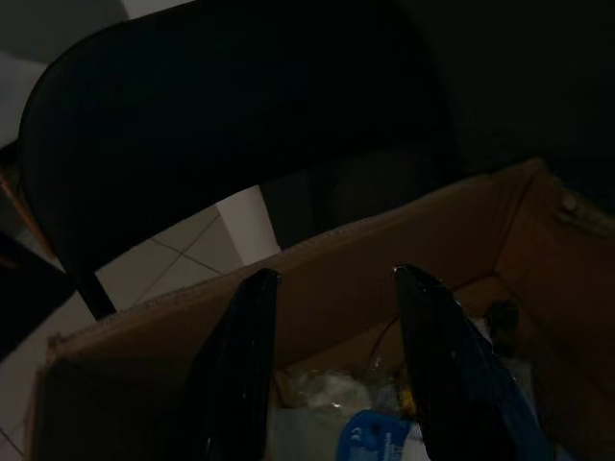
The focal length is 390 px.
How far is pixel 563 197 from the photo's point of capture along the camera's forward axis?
1.112 ft

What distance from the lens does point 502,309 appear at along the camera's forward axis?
0.411 metres

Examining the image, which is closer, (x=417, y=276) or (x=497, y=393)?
(x=497, y=393)

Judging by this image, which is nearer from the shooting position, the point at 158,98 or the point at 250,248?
the point at 158,98

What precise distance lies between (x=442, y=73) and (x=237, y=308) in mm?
438

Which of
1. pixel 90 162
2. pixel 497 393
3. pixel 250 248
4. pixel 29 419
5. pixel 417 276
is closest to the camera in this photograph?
pixel 497 393

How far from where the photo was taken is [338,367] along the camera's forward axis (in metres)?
0.397

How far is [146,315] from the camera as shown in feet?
1.004

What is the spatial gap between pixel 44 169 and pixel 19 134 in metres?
0.039

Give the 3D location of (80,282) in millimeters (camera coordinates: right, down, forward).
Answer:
(-215, 51, 365)

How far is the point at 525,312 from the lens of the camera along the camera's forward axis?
0.417 metres

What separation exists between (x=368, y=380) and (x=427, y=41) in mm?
361

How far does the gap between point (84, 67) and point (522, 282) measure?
1.520 feet

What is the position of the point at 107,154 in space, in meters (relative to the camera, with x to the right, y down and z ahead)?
(-0.181, -0.066, 0.348)

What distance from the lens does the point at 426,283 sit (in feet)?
0.295

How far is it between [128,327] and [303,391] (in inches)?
6.93

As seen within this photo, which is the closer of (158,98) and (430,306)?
(430,306)

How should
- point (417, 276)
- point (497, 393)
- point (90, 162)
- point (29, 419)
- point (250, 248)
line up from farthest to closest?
1. point (250, 248)
2. point (90, 162)
3. point (29, 419)
4. point (417, 276)
5. point (497, 393)

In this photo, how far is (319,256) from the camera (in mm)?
313

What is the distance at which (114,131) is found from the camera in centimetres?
34.8

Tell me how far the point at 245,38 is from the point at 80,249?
0.814 ft

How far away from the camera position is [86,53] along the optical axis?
33.7cm

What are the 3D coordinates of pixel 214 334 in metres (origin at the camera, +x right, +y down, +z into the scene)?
(-0.020, 0.022, 0.081)
